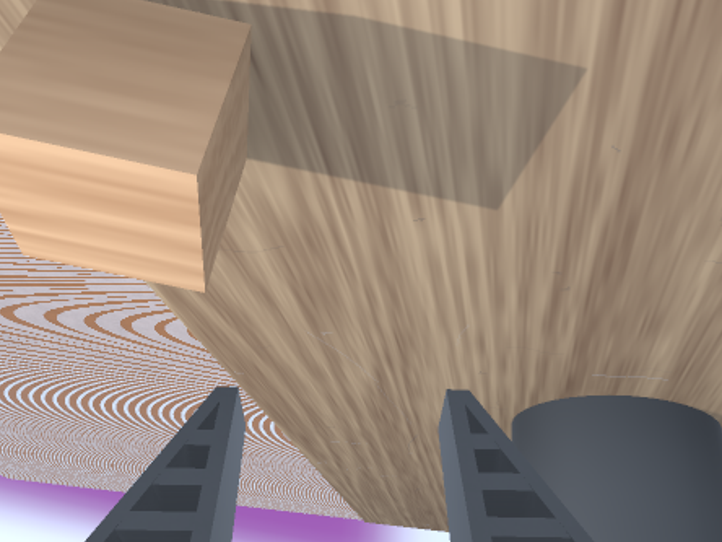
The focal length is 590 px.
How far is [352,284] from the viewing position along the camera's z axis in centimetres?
18.3

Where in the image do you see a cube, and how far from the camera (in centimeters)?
(114,134), 9.0 centimeters

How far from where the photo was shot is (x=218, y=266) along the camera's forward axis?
0.603 ft

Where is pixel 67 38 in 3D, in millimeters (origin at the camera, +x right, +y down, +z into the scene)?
(-50, -40, 98)

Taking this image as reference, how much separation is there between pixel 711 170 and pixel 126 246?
4.68 inches

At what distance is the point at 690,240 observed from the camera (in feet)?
0.480

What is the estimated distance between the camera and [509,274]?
0.551 ft

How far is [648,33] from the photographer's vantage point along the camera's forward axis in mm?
102

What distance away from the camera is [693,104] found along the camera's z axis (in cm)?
11.3

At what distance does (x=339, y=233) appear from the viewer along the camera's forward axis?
0.161 metres

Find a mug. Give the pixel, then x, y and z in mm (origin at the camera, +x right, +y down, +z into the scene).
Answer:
(654, 508), at (97, 79, 204)

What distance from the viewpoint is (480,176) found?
0.447 feet

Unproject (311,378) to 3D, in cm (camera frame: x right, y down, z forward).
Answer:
(-2.2, 4.6, 25.2)
